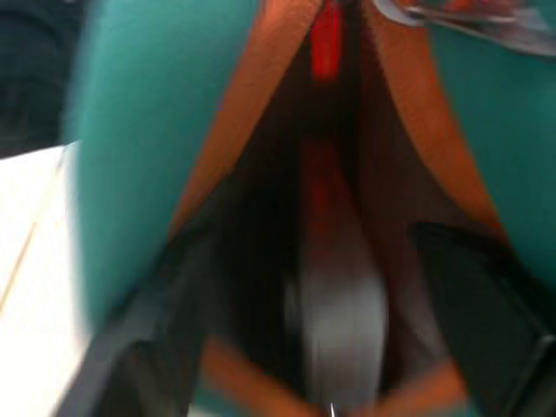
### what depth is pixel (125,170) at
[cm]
6.5 centimetres.

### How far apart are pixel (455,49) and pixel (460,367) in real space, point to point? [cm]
7.0 centimetres.

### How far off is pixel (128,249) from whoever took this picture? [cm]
6.9 centimetres.

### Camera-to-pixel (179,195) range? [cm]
7.1 centimetres.

